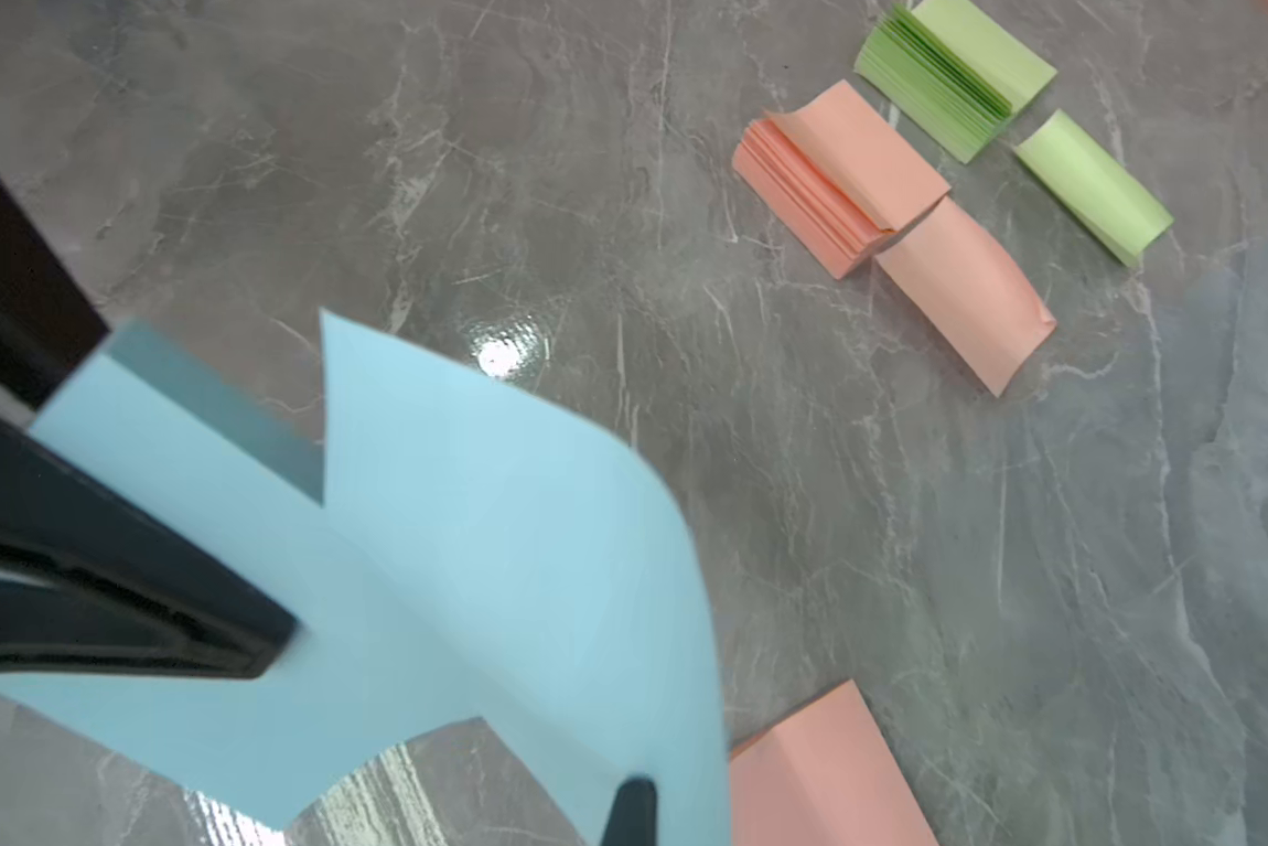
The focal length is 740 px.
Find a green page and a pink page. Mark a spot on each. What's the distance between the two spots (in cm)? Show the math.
Green page: pixel (1095, 188), depth ≈ 35.9 cm
Pink page: pixel (846, 138), depth ≈ 36.5 cm
Offset across the image ≈ 12.2 cm
Depth offset = 36.5 - 35.9 = 0.6 cm
Total distance = sqrt(offset across the image^2 + depth offset^2) = sqrt(12.2^2 + 0.6^2) = 12.2 cm
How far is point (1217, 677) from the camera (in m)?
0.30
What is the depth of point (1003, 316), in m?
0.34
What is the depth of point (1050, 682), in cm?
29.0
